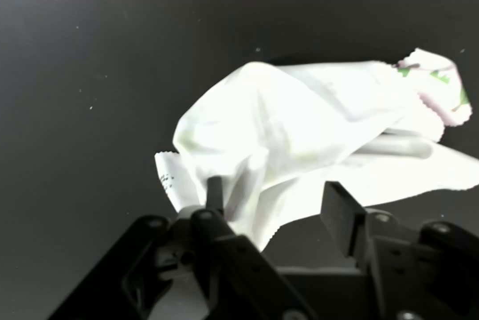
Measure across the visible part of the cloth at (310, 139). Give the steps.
Real span: about 18.2 cm
Edge pixels: (161, 184), (458, 96)
Span in pixels = sqrt((458 - 161)^2 + (184 - 96)^2) = 310 px
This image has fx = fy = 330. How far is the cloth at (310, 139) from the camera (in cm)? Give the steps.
Distance = focal length * real span / span in pixels = 330 * 18.2 / 310 = 19.4 cm
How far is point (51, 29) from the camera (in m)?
0.203
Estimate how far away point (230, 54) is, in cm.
19.0
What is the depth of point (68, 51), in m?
0.209
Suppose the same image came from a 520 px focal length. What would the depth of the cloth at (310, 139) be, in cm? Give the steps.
Distance = focal length * real span / span in pixels = 520 * 18.2 / 310 = 30.5 cm
